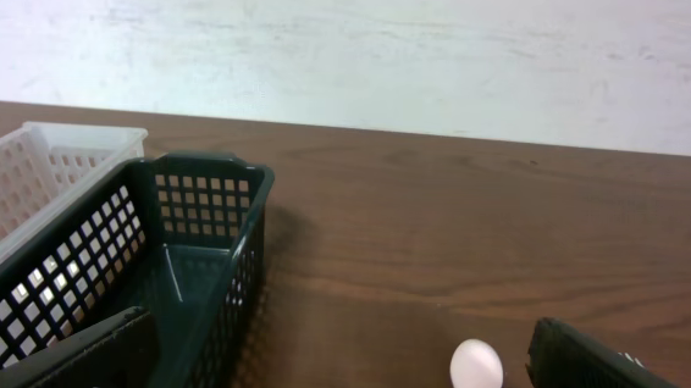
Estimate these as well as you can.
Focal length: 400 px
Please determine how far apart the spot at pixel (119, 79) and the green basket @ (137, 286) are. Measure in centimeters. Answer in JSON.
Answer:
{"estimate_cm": 42.0}
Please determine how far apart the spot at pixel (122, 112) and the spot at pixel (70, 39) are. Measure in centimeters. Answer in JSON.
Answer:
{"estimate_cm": 12.1}
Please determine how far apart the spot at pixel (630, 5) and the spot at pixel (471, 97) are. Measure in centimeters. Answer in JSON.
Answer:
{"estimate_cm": 20.4}
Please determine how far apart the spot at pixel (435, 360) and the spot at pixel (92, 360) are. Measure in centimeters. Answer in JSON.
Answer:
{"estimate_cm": 24.3}
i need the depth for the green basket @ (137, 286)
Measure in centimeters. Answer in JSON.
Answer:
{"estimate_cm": 31.4}
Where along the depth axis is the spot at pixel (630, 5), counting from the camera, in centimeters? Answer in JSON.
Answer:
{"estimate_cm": 47.8}
